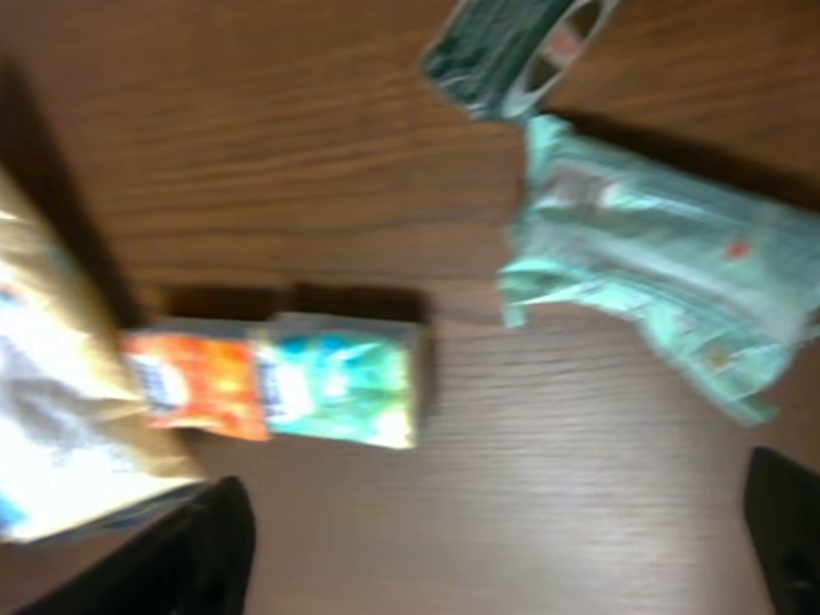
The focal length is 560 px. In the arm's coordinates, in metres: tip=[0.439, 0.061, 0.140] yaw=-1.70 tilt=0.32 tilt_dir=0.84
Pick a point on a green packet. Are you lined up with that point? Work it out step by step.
Green packet: at (646, 245)
Going straight down, the gripper lands at: (575, 304)
Offset right in the picture: about 0.026 m
Offset up in the picture: about 0.031 m
Picture right, in the arm's axes = (cos(yaw), sin(yaw)) = (cos(-1.70), sin(-1.70)) = (-0.129, -0.992)
Picture up, in the arm's axes = (-sin(yaw), cos(yaw)) = (0.992, -0.129)
Move = offset right * picture right + offset up * picture up = 0.026 * (-0.129, -0.992) + 0.031 * (0.992, -0.129) = (0.027, -0.030) m
Goal = tip + move = (0.439, 0.061) + (0.027, -0.030) = (0.466, 0.031) m
Distance to move = sqrt(0.027^2 + (-0.030)^2) = 0.040 m
Lined up (within 0.02 m)? 0.040 >= 0.02, so no
